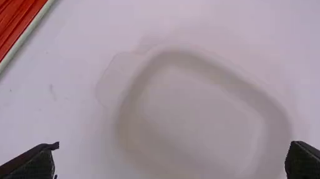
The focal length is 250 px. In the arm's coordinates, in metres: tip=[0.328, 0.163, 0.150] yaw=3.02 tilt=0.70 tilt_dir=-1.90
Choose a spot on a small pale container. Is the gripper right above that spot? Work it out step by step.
Small pale container: at (202, 121)
Where the gripper would land: (143, 135)
Offset right in the picture ≈ 0.067 m
Offset up in the picture ≈ 0.015 m
Picture right, in the arm's axes = (cos(yaw), sin(yaw)) = (cos(3.02), sin(3.02)) = (-0.993, 0.121)
Picture up, in the arm's axes = (-sin(yaw), cos(yaw)) = (-0.121, -0.993)
Move = offset right × picture right + offset up × picture up = 0.067 × (-0.993, 0.121) + 0.015 × (-0.121, -0.993) = (-0.068, -0.007) m
Goal = tip + move = (0.328, 0.163) + (-0.068, -0.007) = (0.260, 0.156) m
Length of the move = √((-0.068)² + (-0.007)²) = 0.068 m
Lined up (within 0.02 m)? 0.068 ≥ 0.02, so no
